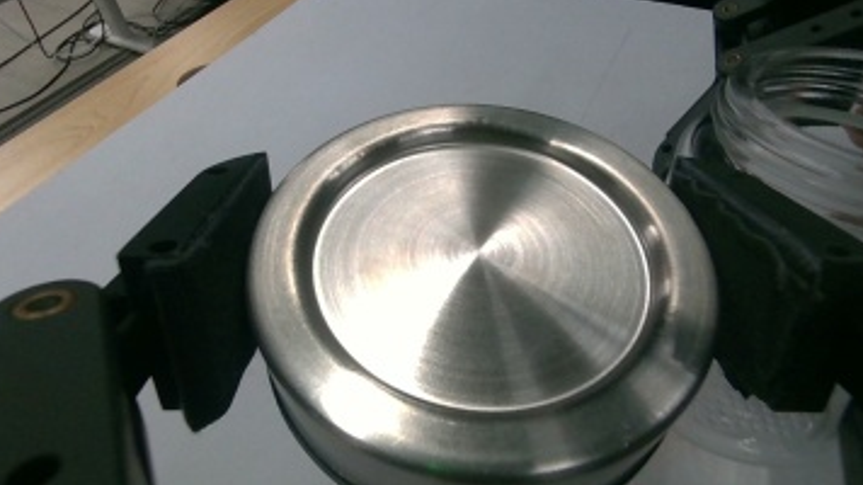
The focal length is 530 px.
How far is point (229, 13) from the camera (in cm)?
54.6
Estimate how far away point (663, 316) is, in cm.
8.0
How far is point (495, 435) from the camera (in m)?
0.068
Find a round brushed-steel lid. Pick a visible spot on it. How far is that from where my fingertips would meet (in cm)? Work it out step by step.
Where the fingertips would meet: pixel (459, 215), depth: about 10.8 cm
Round brushed-steel lid: pixel (483, 277), depth: about 8.5 cm
Ahead = object depth - fingertip depth = 8.5 - 10.8 = -2.3 cm
Right of the fingertips: about 0.3 cm
Down from the fingertips: about 1.1 cm
Total distance = sqrt(ahead^2 + right^2 + down^2) = sqrt((-2.3)^2 + 0.3^2 + 1.1^2) = 2.6 cm
